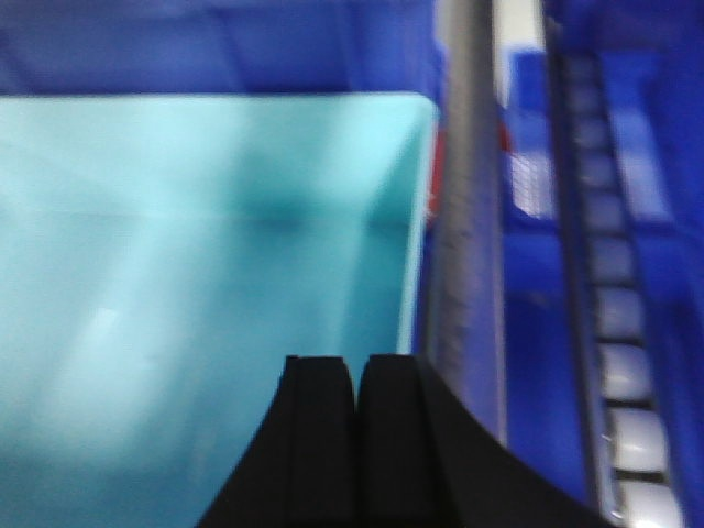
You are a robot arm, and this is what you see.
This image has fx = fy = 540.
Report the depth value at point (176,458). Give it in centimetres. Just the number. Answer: 29.1
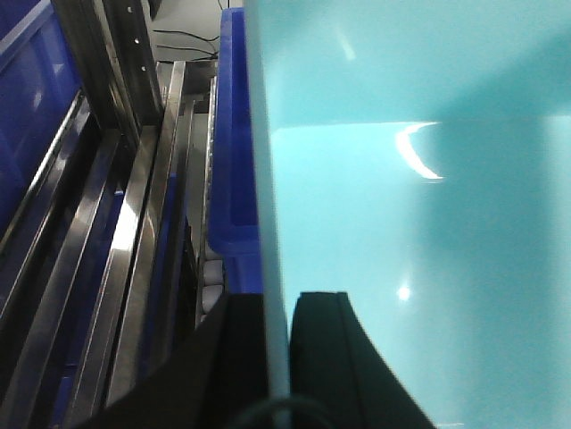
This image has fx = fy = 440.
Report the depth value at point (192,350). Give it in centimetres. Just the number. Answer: 8.4
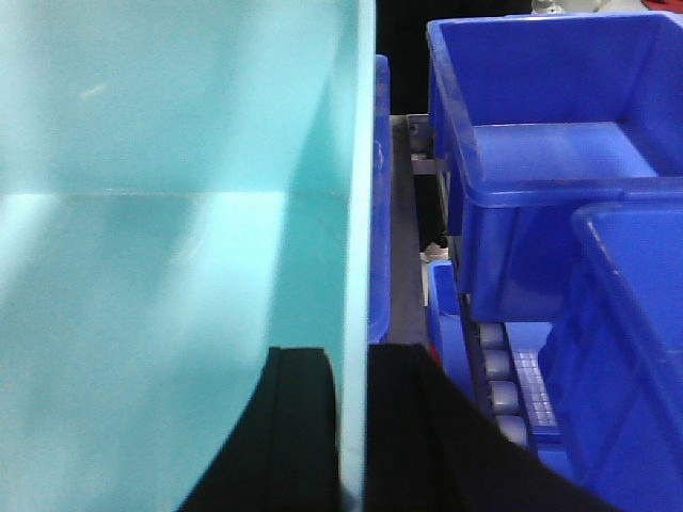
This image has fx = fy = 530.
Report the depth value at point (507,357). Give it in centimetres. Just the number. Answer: 51.7
